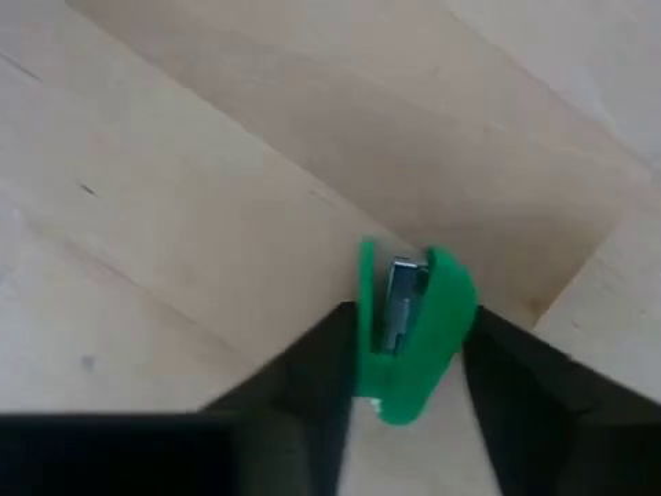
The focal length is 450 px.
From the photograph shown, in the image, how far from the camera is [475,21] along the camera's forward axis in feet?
0.31

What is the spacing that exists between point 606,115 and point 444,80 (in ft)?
0.12

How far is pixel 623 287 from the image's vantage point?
10.2 centimetres

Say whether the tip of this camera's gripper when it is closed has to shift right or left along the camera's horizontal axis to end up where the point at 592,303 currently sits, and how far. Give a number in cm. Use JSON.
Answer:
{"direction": "right", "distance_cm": 4.3}

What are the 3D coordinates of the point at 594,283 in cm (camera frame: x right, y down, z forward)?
(6.4, 0.9, 10.2)

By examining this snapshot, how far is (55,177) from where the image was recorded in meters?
0.11

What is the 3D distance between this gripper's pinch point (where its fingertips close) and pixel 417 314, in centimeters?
1.6

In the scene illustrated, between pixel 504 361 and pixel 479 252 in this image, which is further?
pixel 479 252

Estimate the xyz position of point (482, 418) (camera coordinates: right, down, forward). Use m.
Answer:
(0.031, 0.035, 0.089)

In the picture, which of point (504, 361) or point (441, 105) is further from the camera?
point (441, 105)

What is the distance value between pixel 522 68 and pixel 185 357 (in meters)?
0.11

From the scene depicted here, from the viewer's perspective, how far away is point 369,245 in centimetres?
10.4

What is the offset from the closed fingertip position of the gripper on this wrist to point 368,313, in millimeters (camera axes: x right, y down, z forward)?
(-12, -4, -9)

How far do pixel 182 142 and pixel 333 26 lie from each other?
4.3 cm

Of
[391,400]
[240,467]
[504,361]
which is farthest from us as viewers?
[391,400]

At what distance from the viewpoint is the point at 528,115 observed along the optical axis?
97 mm

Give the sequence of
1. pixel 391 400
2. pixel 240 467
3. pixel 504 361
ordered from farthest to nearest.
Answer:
pixel 391 400, pixel 504 361, pixel 240 467

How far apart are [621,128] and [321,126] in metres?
0.07

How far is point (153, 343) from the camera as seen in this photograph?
117mm

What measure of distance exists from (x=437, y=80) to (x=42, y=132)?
9.2cm

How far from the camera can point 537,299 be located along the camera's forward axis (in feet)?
0.34

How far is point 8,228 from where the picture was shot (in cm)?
11.5

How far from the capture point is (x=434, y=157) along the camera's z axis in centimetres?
10.1

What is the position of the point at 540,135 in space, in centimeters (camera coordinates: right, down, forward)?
(4.8, -2.6, 9.7)

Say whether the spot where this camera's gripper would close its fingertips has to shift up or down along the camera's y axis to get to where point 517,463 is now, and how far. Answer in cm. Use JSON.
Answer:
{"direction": "down", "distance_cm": 1.8}
